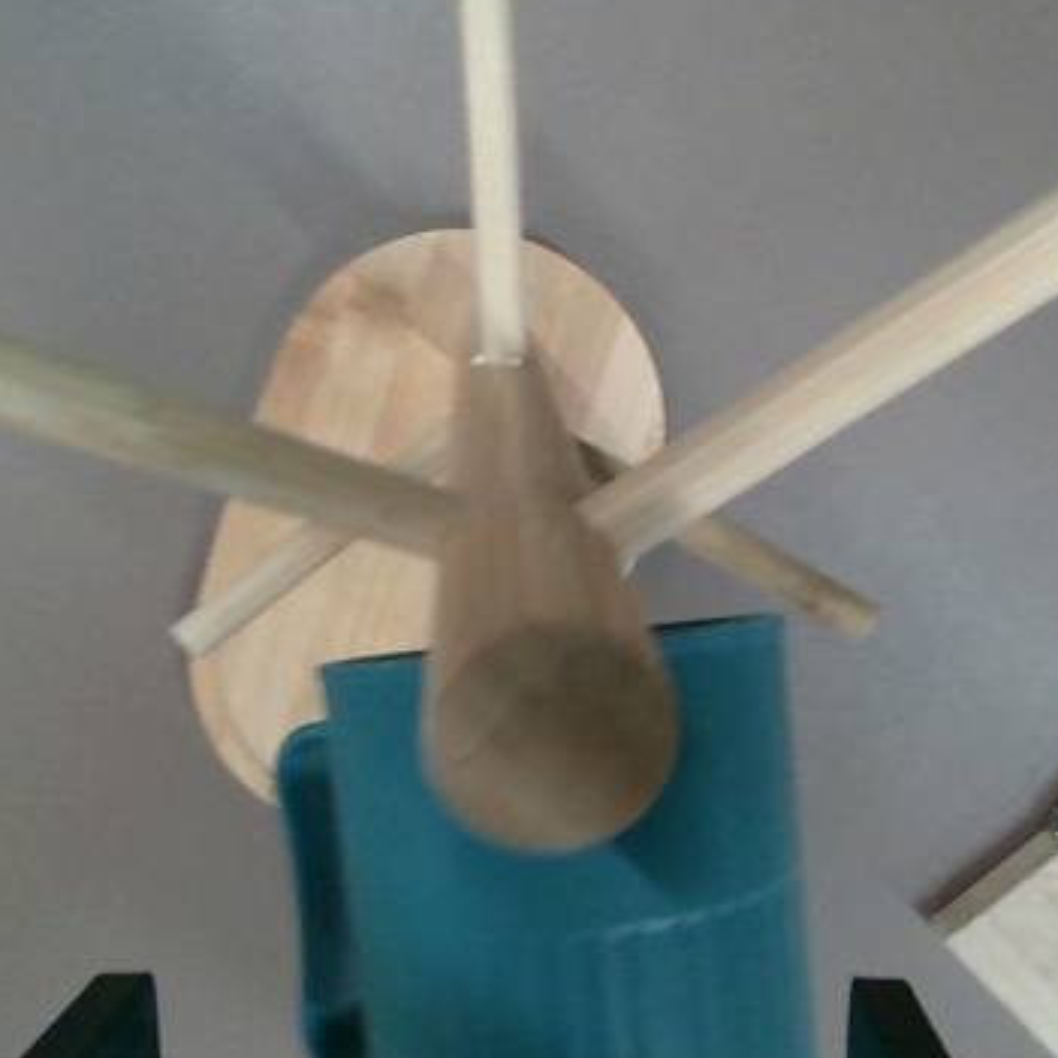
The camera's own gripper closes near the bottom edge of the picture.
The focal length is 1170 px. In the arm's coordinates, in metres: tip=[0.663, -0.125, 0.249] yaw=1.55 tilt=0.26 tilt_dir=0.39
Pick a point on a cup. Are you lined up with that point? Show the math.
Cup: pixel (577, 1029)
Where the gripper would land: (502, 1045)
Offset right in the picture ≈ 0.010 m
Offset up in the picture ≈ 0.004 m
Picture right, in the arm's axes = (cos(yaw), sin(yaw)) = (cos(1.55), sin(1.55)) = (0.021, 1.000)
Picture up, in the arm's axes = (-sin(yaw), cos(yaw)) = (-1.000, 0.021)
Move = offset right · picture right + offset up · picture up = 0.010 · (0.021, 1.000) + 0.004 · (-1.000, 0.021) = (-0.004, 0.010) m
Target = tip + move = (0.663, -0.125) + (-0.004, 0.010) = (0.659, -0.115) m
Distance to move = √((-0.004)² + 0.010²) = 0.011 m
Lined up (within 0.02 m)? 0.011 < 0.02, so yes
